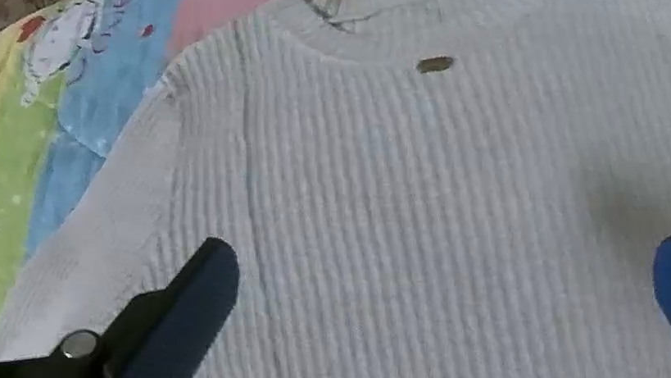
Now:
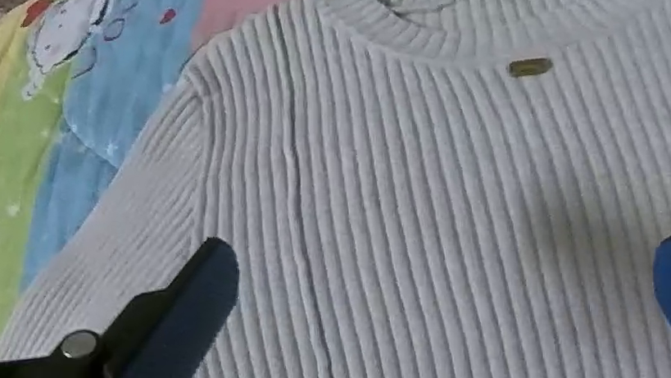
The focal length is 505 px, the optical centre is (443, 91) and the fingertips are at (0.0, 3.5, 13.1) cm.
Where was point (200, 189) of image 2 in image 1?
[172, 174]
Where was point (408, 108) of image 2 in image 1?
[336, 103]
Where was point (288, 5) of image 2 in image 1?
[245, 19]
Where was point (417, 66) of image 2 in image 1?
[344, 67]
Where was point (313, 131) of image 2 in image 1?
[262, 123]
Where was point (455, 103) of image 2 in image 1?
[373, 97]
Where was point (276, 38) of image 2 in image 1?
[235, 48]
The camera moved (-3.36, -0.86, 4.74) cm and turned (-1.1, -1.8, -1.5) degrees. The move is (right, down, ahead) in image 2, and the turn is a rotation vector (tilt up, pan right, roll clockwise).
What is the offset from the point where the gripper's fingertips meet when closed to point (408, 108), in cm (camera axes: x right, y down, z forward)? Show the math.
Match in image 1: (336, 103)
Lens distortion: small
Corrected for the turn = (336, 103) rotated by (1.1, 1.8, 1.5) degrees = (352, 91)
Shift in x = 352 - 408 = -56 px
Pixels from centre = 352 - 443 = -91 px
Depth = (focal length × move right - pixels from centre × move ahead) / shift = (505 × (-3.36) - (-91) × 4.74) / (-56) = (-1696.8 - (-431.34)) / (-56) = -1265.46 / (-56) = 22.6 cm
Right of the camera = (x - centre x) × depth / focal length = (408 - 443) × 22.6 / 505 = -1.6 cm
Down from the camera = (y - centre y) × depth / focal length = (108 - 91) × 22.6 / 505 = 0.8 cm
Offset = (right, down, depth) - fingertips = (-1.6, 0.8, 22.6) - (0.0, 3.5, 13.1) = (-1.6, -2.7, 9.5) cm
If I closed now, would that point be between the fingertips? no
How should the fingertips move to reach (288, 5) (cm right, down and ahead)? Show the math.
Match in image 1: (245, 19)
Lens distortion: too large to triangulate
Estimated depth ≈ 26.3 cm
Right of the camera ≈ -8.4 cm
Down from the camera ≈ -4.7 cm
Offset = (right, down, depth) - fingertips = (-8.4, -4.7, 26.3) - (0.0, 3.5, 13.1) = (-8.4, -8.2, 13.2) cm
If I closed now, would that point be between the fingertips? no
